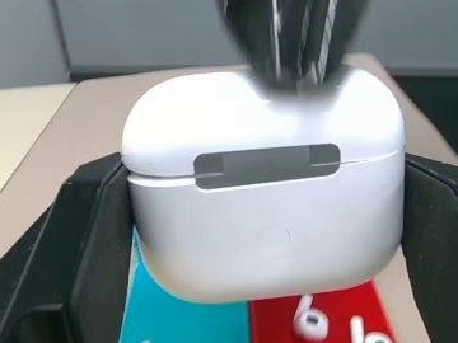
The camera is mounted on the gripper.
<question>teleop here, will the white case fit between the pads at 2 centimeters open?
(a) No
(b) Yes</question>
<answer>(a) No</answer>
